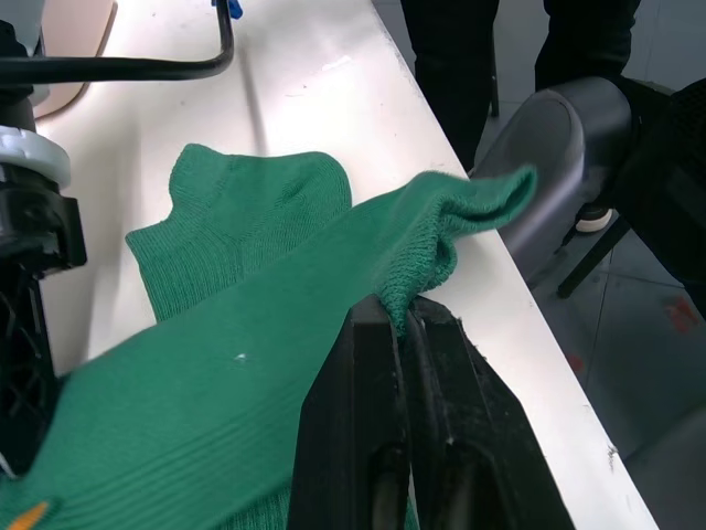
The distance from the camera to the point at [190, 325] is 6 in.
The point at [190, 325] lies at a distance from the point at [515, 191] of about 5 in.
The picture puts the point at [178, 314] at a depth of 6 in.
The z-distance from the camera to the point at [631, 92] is 13 in.
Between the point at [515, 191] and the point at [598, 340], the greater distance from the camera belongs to the point at [598, 340].
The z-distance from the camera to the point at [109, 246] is 9 in.
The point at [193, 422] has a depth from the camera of 5 in.
